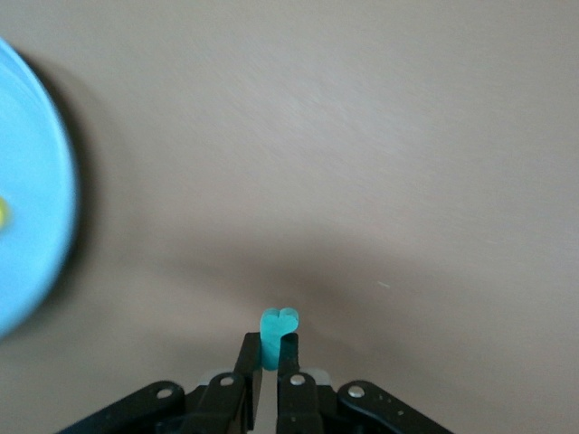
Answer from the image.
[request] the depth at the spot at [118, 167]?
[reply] It's 21.0 centimeters away.
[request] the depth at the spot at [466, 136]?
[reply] It's 19.6 centimeters away.
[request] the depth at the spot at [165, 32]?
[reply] It's 20.1 centimeters away.
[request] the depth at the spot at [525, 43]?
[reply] It's 18.9 centimeters away.
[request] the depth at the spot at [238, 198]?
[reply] It's 20.7 centimeters away.
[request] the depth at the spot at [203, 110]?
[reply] It's 20.4 centimeters away.
